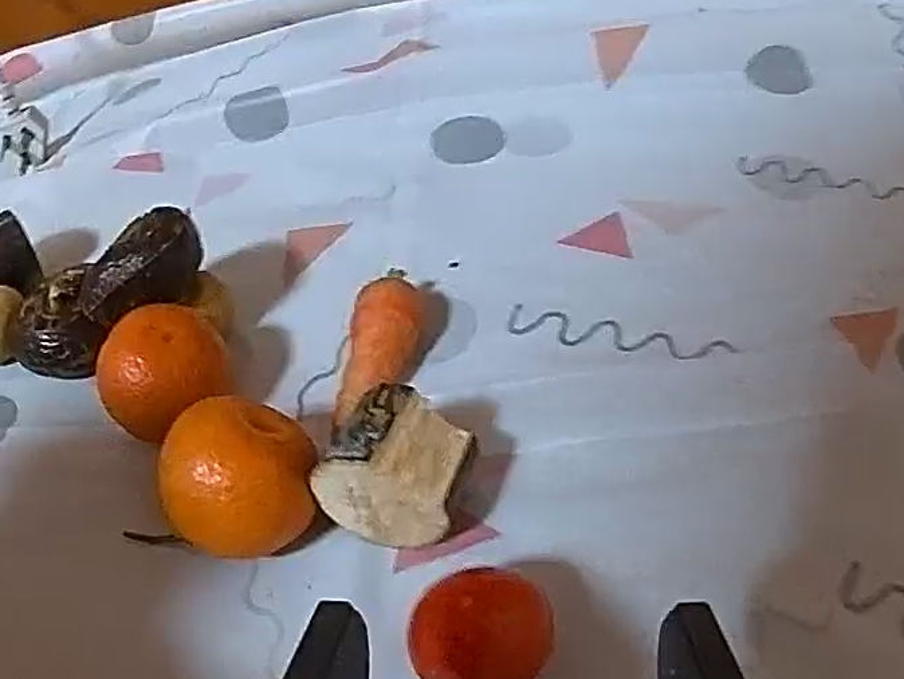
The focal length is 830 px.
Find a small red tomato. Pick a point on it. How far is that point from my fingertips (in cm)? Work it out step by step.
Where the fingertips would meet: at (517, 627), depth ~ 12.9 cm
Small red tomato: at (479, 630), depth ~ 15.7 cm
Forward = object depth - fingertip depth = 15.7 - 12.9 = 2.8 cm
Right of the fingertips ~ -0.7 cm
Down from the fingertips ~ 0.8 cm
Total distance = sqrt(forward**2 + right**2 + down**2) = sqrt(2.8**2 + (-0.7)**2 + 0.8**2) = 3.0 cm
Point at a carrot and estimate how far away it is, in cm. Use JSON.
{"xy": [390, 303], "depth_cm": 23.9}
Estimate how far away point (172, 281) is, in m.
0.227
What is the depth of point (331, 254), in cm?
28.6
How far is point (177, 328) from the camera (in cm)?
21.5
